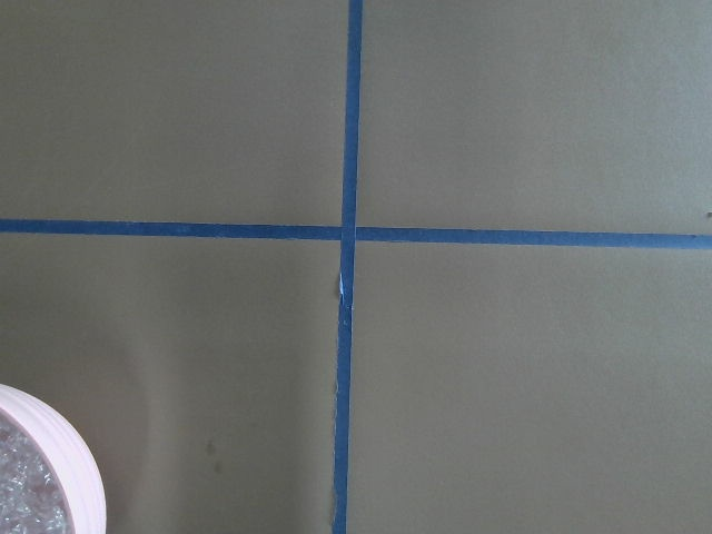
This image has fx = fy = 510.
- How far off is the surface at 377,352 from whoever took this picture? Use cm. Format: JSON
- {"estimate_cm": 37.0}
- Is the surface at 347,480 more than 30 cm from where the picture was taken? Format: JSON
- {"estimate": true}
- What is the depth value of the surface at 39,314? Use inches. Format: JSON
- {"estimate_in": 14.8}
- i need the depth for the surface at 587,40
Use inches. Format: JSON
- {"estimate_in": 14.9}
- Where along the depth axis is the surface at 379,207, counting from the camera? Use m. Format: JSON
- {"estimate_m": 0.376}
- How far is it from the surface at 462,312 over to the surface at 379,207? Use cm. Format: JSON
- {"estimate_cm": 9.6}
